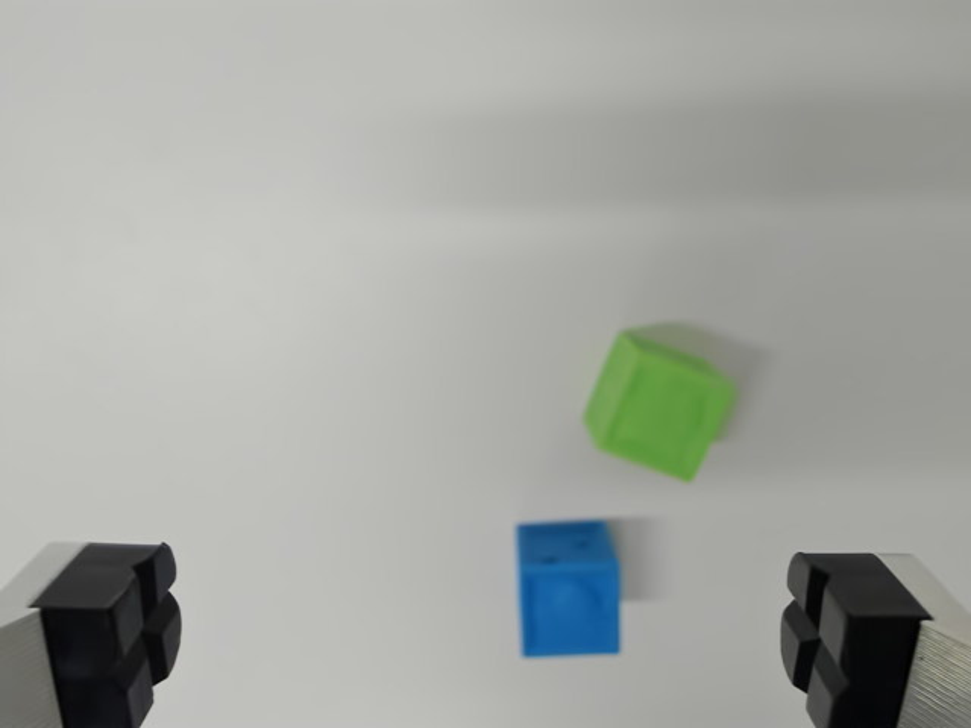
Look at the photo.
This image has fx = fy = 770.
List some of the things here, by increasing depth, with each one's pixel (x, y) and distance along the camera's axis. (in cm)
green cube: [660, 407], 39.4 cm
blue cube: [569, 572], 41.4 cm

